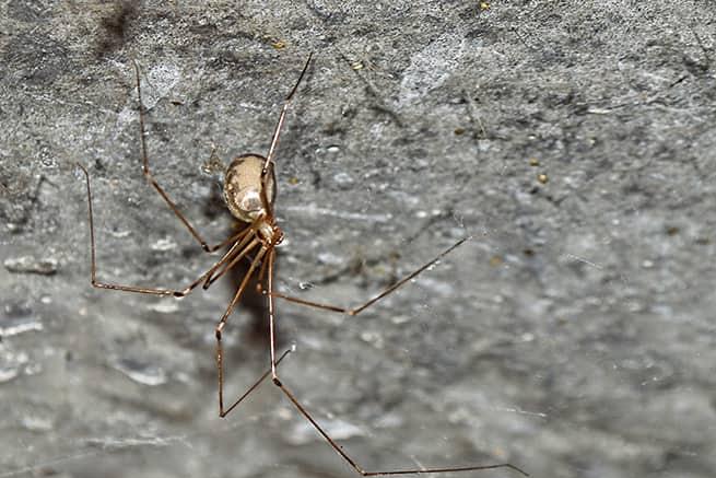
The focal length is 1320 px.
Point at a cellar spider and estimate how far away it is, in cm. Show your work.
Position in the image: (259, 257)
Edge pixels: (135, 63), (410, 474)
Apparent size = √((410 - 135)² + (474 - 63)²) = 495 px
True size ≈ 5.2 cm
Depth = focal length · true size / apparent size = 1320 · 5.2 / 495 = 13.9 cm
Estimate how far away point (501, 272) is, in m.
0.152
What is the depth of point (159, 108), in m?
0.139
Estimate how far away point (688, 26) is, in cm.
13.1
